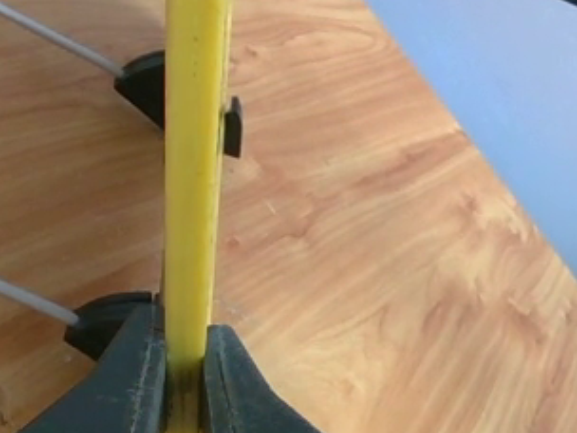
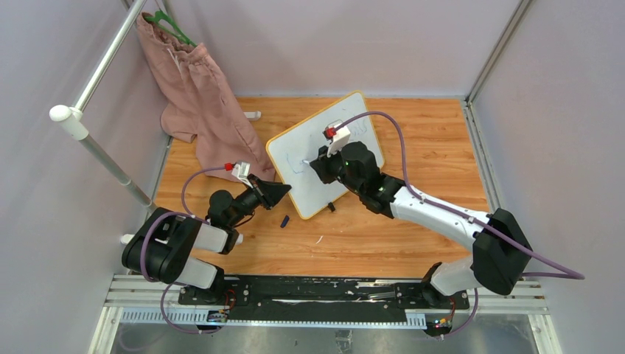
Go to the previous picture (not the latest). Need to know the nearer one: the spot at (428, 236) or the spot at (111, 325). the spot at (111, 325)
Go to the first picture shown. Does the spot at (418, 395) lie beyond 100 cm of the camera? no
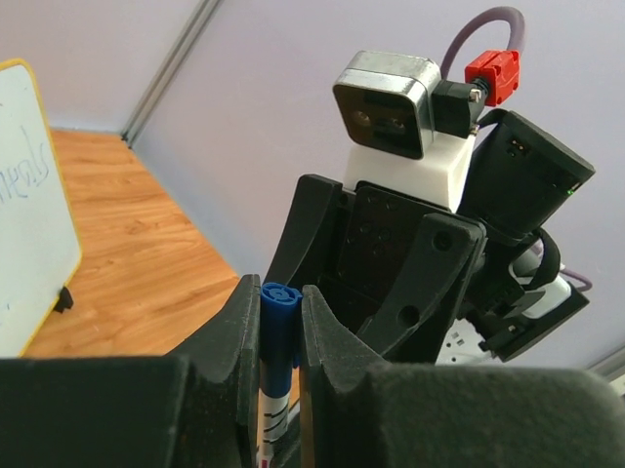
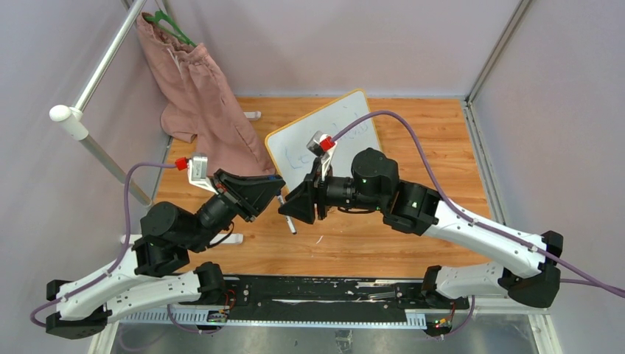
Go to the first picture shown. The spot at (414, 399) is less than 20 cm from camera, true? no
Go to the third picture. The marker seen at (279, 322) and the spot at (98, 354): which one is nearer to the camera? the marker seen at (279, 322)
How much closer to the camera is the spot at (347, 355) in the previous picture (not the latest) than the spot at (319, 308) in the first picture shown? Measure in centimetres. 34.5 cm
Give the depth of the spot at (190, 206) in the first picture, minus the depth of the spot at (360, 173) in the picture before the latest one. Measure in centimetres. -10.9 cm
